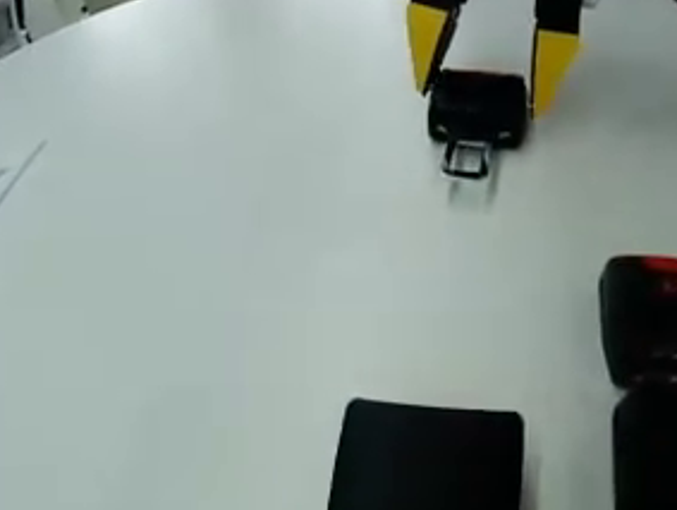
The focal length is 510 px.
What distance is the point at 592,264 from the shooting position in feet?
0.62

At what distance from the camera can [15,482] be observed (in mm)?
168

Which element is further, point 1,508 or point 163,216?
point 163,216

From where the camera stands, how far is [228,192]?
0.854ft

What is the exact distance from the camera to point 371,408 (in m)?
0.13

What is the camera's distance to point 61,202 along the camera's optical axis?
30.0 centimetres

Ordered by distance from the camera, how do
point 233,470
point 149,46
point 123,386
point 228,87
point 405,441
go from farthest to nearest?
point 149,46 → point 228,87 → point 123,386 → point 233,470 → point 405,441

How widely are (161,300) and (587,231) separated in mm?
189

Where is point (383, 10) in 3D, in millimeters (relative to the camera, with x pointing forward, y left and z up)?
(408, -34, 216)

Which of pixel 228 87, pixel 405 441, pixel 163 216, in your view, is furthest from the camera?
pixel 228 87

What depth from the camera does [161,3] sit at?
602mm

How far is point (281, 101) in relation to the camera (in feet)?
1.04

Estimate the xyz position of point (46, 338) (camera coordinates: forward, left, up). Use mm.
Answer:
(219, 145, -35)

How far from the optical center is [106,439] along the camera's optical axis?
6.87 inches

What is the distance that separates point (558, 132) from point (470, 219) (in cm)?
8.7

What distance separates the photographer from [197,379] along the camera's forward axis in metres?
0.18

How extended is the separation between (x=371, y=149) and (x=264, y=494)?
17.9 centimetres

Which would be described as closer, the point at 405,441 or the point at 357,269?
the point at 405,441

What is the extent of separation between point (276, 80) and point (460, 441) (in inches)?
11.46

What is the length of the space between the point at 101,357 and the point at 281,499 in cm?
10.7

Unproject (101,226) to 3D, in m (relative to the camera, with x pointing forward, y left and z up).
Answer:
(0.268, 0.135, 0.021)

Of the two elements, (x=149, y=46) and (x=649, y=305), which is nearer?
(x=649, y=305)

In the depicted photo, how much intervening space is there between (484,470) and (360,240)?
0.12 meters
